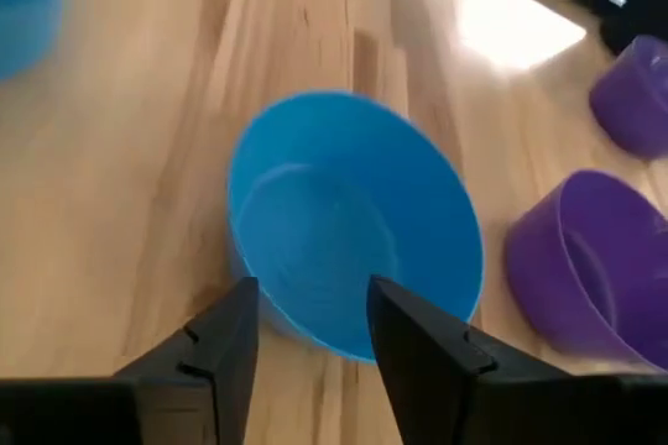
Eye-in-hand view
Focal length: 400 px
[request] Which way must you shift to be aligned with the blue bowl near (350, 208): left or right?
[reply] right
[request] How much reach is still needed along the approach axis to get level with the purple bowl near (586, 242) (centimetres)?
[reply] about 15.7 centimetres
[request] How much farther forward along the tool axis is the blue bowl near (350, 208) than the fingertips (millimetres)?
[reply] about 103 millimetres
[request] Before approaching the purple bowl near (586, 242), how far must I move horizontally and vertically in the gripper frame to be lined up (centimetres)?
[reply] right 20.3 centimetres, down 5.4 centimetres
